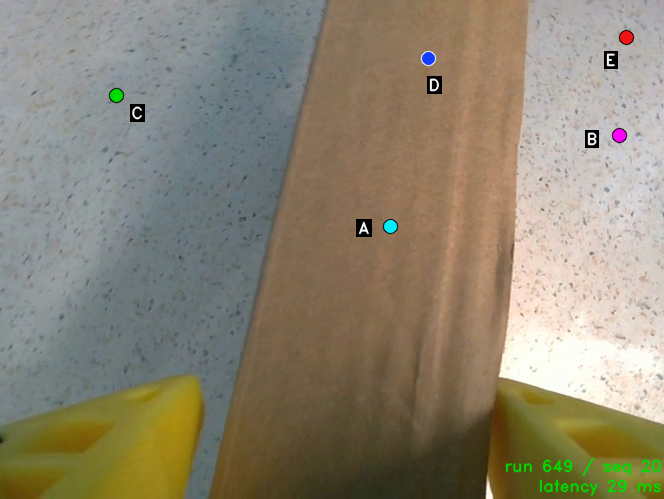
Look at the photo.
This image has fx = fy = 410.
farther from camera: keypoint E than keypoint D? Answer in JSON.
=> {"answer": true}
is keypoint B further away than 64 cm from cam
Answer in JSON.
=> {"answer": false}
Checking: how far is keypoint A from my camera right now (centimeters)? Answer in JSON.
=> {"answer_cm": 8.7}
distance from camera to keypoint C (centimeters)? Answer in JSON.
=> {"answer_cm": 27.6}
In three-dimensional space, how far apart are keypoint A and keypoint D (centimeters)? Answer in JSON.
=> {"answer_cm": 4.5}
